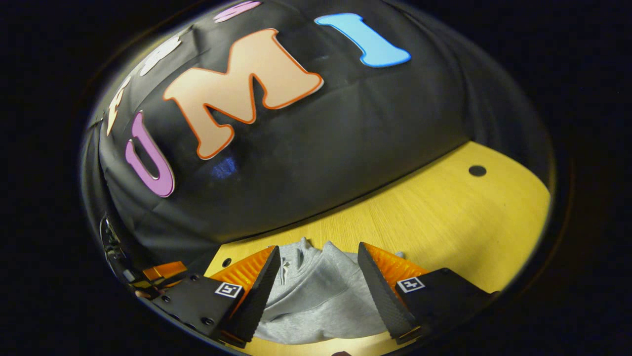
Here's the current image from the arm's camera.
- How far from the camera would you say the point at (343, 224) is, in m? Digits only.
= 0.388
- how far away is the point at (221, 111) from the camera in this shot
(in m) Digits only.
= 0.296
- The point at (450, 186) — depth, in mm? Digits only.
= 285
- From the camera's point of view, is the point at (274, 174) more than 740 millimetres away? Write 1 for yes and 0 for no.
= 0
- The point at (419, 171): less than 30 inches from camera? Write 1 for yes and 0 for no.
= 1
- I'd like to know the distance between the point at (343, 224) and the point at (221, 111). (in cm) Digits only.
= 44.4
